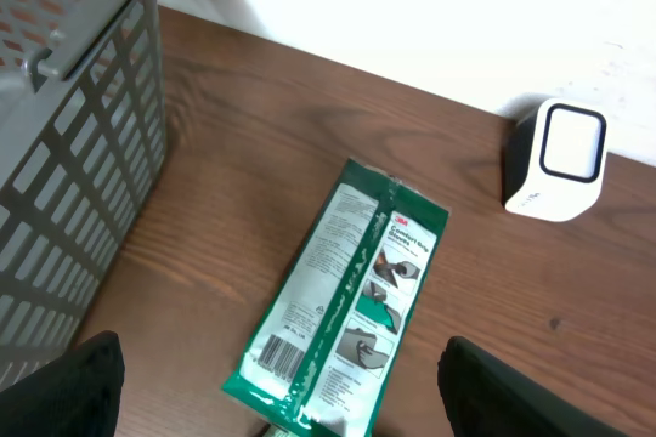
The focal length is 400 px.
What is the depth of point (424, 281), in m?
0.44
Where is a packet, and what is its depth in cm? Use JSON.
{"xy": [307, 378], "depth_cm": 36.3}
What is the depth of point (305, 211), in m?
0.46
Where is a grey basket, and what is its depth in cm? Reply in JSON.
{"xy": [21, 237], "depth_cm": 20.9}
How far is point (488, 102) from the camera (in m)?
0.53
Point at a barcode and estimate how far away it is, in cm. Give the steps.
Pixel: (280, 358)
Opposite edges: (264, 350), (298, 366)
Size in pixels = √((298 - 264)² + (366 - 350)²) = 38 px
Actual size ≈ 3.5 cm
Distance = focal length · actual size / size in pixels = 400 · 3.5 / 38 = 36.8 cm
